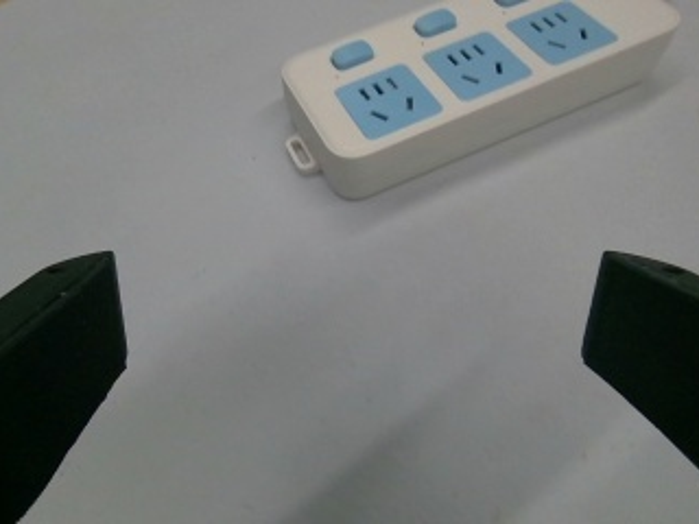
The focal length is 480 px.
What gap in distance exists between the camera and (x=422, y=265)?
191 mm

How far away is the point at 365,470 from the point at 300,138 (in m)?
0.14

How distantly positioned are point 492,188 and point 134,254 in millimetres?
157

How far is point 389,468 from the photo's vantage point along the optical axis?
15.5 centimetres

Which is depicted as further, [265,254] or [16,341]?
[265,254]

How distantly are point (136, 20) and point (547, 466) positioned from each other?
31.9 centimetres

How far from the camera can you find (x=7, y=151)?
0.775 feet

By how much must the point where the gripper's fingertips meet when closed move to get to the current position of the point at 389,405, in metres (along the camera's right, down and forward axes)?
(0.011, 0.047, 0.053)

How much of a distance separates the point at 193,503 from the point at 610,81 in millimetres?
242

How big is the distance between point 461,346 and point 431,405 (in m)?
0.02

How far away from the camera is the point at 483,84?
198 mm

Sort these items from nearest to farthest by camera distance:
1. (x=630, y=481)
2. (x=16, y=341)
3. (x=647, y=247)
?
(x=16, y=341), (x=630, y=481), (x=647, y=247)

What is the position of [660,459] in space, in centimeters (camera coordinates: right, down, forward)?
(9.6, 6.1, 15.2)

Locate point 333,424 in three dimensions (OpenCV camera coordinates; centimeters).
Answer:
(-0.6, 5.6, 16.2)

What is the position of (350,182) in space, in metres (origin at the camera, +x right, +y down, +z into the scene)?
(0.000, -0.033, 0.196)

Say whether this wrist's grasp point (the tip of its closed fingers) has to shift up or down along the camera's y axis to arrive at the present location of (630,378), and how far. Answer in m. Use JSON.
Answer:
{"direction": "down", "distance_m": 0.019}

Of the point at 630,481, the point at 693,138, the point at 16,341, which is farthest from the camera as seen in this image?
the point at 693,138

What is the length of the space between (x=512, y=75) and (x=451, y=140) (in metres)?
0.04

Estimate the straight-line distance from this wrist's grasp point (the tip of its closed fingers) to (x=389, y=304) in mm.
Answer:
73

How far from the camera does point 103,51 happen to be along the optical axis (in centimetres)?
27.3

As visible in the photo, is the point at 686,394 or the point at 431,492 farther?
the point at 431,492

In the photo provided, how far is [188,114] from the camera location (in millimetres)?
242

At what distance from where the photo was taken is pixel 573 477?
15.1 cm

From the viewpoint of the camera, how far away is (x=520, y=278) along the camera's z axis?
0.18 metres

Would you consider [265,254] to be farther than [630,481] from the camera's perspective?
Yes

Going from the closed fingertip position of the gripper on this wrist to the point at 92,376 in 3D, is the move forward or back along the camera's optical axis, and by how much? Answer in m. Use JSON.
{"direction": "back", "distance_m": 0.034}

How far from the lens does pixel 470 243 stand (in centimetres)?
19.4
